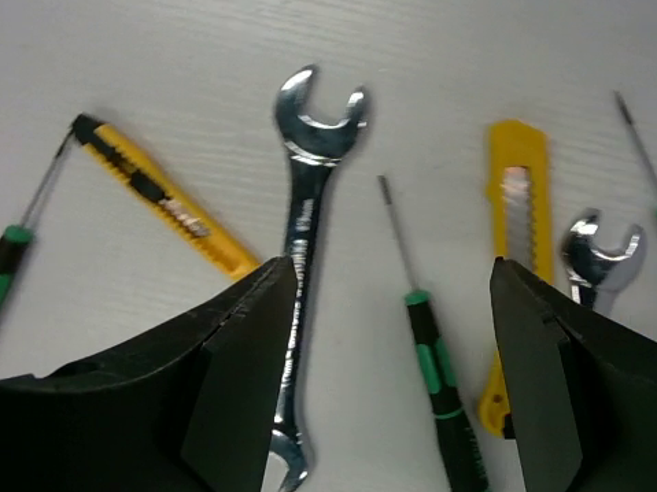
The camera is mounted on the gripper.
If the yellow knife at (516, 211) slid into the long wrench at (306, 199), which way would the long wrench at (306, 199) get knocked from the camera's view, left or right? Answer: Left.
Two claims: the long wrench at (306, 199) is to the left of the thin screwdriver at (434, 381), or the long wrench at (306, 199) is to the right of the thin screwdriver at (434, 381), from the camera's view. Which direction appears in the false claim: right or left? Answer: Right.
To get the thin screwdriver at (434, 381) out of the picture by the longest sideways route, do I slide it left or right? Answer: Left.
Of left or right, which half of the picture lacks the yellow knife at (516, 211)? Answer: Left.
